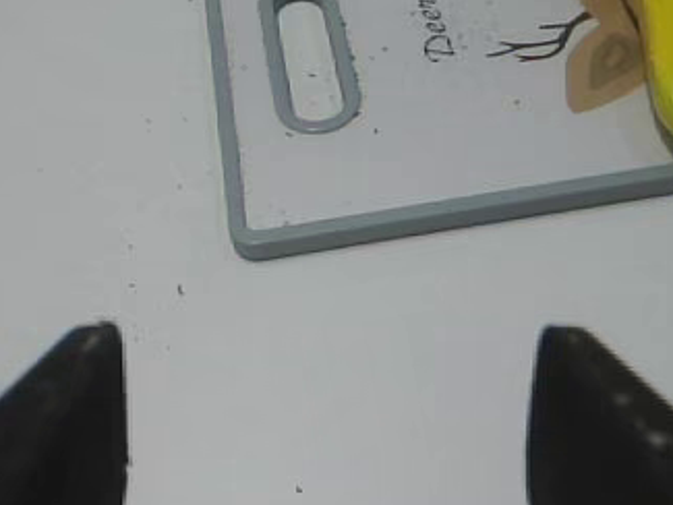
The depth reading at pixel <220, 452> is 38.1 cm.
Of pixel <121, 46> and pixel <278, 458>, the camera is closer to pixel <278, 458>.
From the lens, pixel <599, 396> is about 10.2 cm away.
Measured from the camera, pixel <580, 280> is 41.2 cm away.
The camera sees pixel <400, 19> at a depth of 50.2 cm.
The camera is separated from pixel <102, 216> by 44.7 cm.
